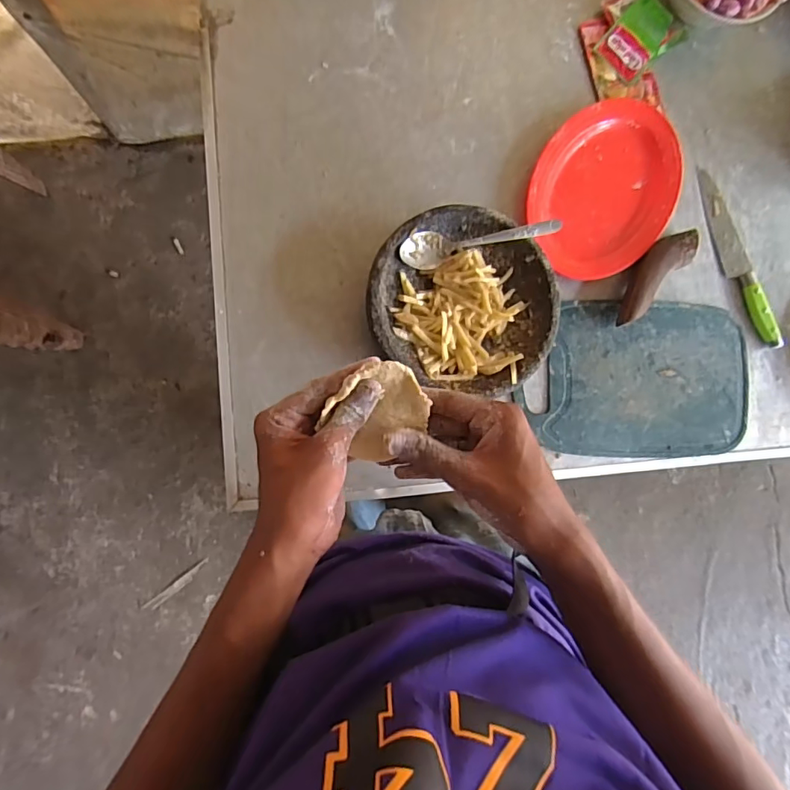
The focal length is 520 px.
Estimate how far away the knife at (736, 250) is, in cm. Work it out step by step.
Edges: (696, 170), (772, 347)
Real size across the line of sight: about 23.8 cm
Size in the image = sqrt((772 - 696)^2 + (347 - 170)^2) = 193 px
Depth = focal length * real size / size in the image = 520 * 23.8 / 193 = 64.1 cm
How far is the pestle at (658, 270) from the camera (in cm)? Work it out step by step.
Edges: (697, 231), (616, 322)
Real size across the line of sight: about 14.4 cm
Size in the image = sqrt((697 - 616)^2 + (322 - 231)^2) = 122 px
Depth = focal length * real size / size in the image = 520 * 14.4 / 122 = 61.4 cm
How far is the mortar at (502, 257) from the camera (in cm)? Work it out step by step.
Edges: (365, 300), (560, 300)
Real size across the line of sight: about 21.2 cm
Size in the image = 560 - 365 = 195 px
Depth = focal length * real size / size in the image = 520 * 21.2 / 195 = 56.5 cm
